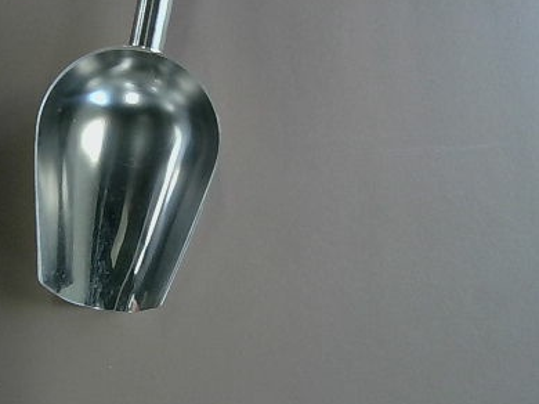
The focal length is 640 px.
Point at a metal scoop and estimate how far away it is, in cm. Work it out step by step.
Position in the image: (127, 197)
Edge pixels: (47, 92), (205, 92)
Size in the image = 205 − 47 = 158 px
Actual size ≈ 8.1 cm
Depth = focal length × actual size ÷ size in the image = 640 × 8.1 ÷ 158 = 32.8 cm
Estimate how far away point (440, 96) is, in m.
0.381
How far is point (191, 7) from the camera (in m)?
0.375
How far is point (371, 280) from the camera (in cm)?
37.6
